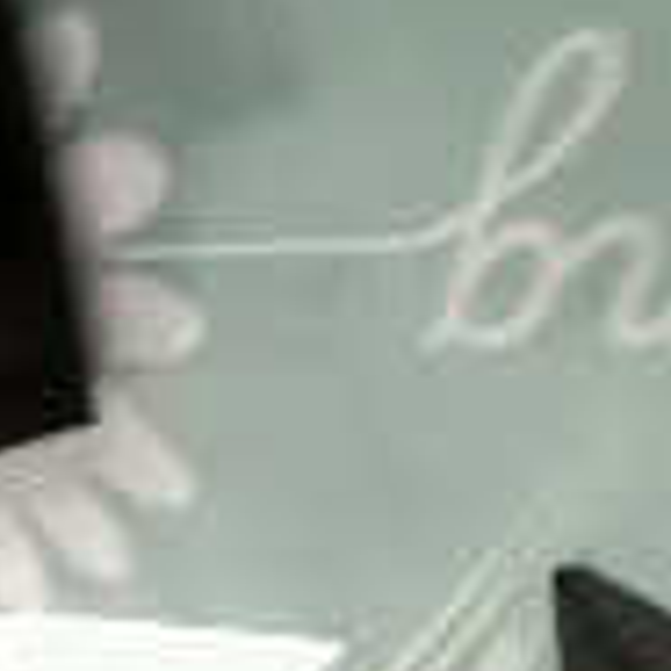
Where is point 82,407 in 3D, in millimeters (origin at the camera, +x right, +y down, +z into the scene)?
(-43, 12, 279)

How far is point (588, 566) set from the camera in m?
0.25

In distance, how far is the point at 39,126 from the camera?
265mm

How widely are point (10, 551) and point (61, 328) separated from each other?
5.1cm

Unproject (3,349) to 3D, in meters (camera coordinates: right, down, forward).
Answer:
(-0.056, 0.002, 0.278)

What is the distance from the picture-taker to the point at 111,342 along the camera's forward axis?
0.28m

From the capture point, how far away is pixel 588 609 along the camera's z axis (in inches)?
7.31

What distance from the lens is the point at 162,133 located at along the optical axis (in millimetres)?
255

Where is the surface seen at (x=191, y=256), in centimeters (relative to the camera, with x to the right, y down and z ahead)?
(-2.3, -1.3, 26.3)

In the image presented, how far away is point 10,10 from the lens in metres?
0.26

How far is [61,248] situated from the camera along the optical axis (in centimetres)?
27.3

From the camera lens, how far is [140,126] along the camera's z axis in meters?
0.26

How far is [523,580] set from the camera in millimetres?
257
